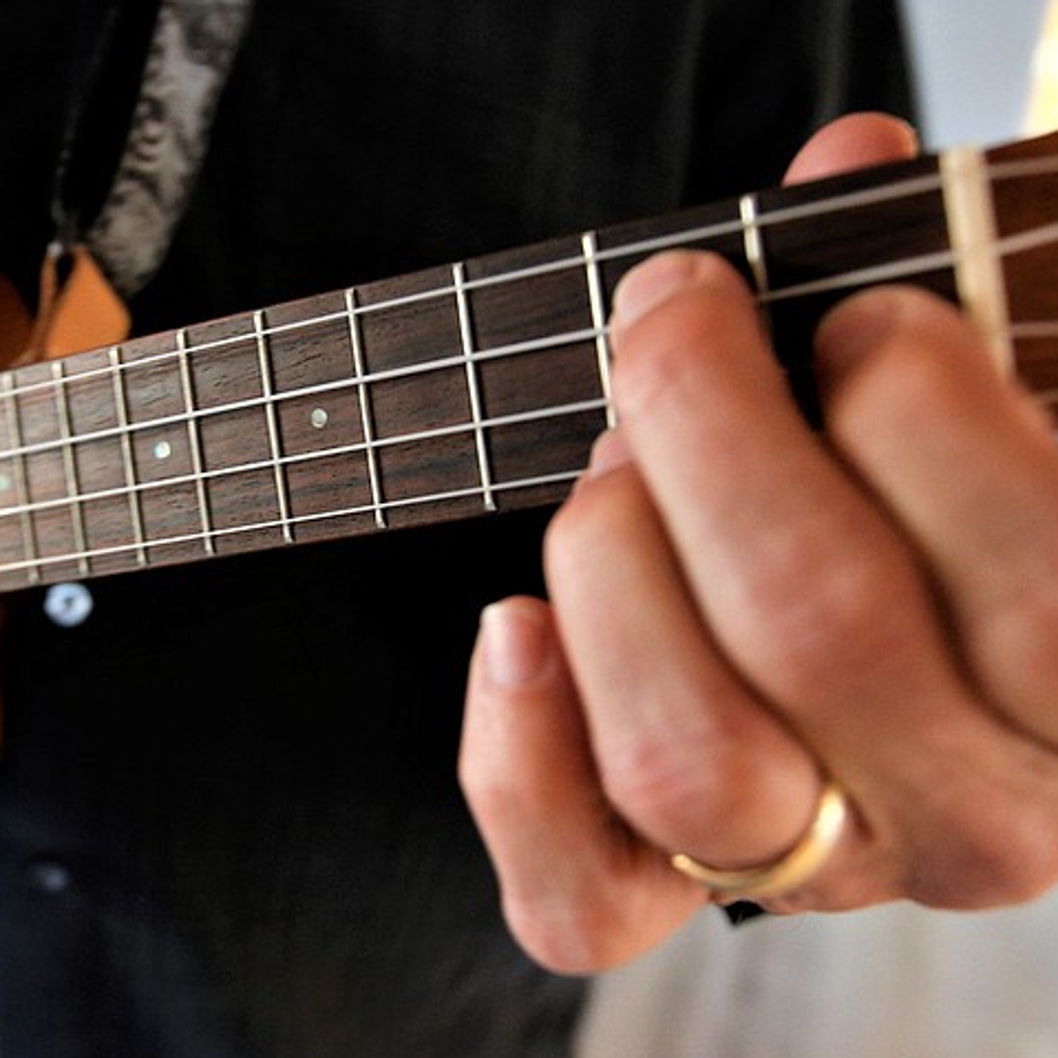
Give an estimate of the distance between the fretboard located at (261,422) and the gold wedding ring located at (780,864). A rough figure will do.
10 cm.
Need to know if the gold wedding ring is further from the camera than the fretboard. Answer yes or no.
No.
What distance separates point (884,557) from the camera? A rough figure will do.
16 cm.
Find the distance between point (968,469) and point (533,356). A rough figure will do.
6 cm.
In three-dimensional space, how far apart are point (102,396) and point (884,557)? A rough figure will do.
13 cm.
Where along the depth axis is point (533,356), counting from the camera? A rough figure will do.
20 cm.
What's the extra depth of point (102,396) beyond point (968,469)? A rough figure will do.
8 cm.
